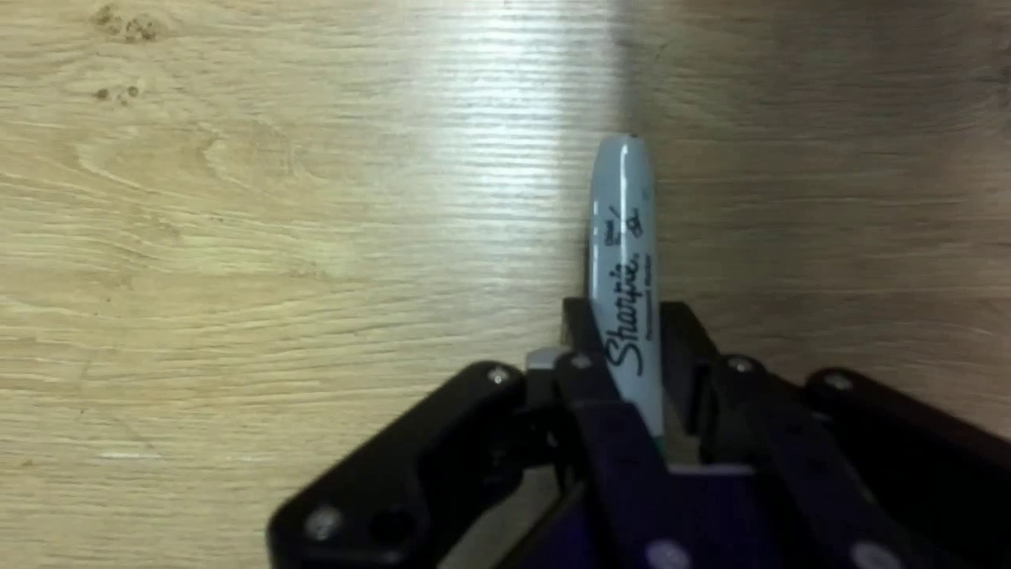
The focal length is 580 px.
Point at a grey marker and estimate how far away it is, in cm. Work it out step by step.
Pixel: (622, 291)
Edge pixels: (588, 287), (656, 285)
Span in the image = √((656 - 588)² + (287 - 285)²) = 68 px
Real span ≈ 2.0 cm
Depth = focal length · real span / span in the image = 580 · 2.0 / 68 = 17.1 cm
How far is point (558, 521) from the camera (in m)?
0.09
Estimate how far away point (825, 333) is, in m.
0.21
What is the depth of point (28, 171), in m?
0.22
